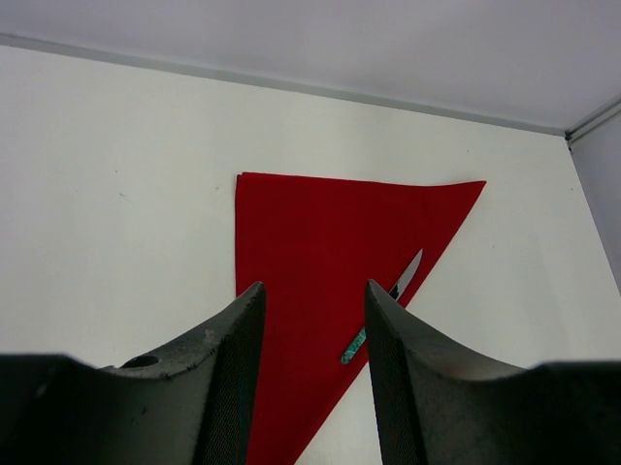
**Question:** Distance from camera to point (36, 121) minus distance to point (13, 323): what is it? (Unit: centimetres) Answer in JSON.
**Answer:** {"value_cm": 8.9}

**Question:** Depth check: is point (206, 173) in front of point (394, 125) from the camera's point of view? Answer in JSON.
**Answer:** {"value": true}

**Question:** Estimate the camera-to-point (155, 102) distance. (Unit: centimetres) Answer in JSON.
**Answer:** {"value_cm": 59.0}

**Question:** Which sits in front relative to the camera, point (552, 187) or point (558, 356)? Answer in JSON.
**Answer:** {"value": "point (558, 356)"}

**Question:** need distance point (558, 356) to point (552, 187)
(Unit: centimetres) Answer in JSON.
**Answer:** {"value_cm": 35.7}

